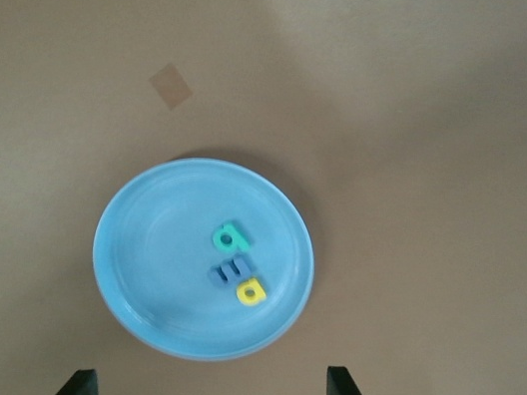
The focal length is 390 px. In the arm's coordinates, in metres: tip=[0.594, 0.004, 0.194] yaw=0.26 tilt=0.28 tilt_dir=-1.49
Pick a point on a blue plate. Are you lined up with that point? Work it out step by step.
Blue plate: at (168, 266)
Spot straight below the gripper: (237, 218)
Offset right in the image ≈ -0.068 m
Offset up in the image ≈ -0.048 m
Image right, in the arm's axes = (cos(yaw), sin(yaw)) = (cos(0.26), sin(0.26)) = (0.966, 0.257)
Image up, in the arm's axes = (-sin(yaw), cos(yaw)) = (-0.257, 0.966)
Move = offset right · image right + offset up · image up = -0.068 · (0.966, 0.257) + (-0.048) · (-0.257, 0.966) = (-0.053, -0.064) m
Goal = tip + move = (0.594, 0.004) + (-0.053, -0.064) = (0.541, -0.060) m
Distance to move = √((-0.053)² + (-0.064)²) = 0.083 m
Lined up (within 0.02 m)? 0.083 ≥ 0.02, so no
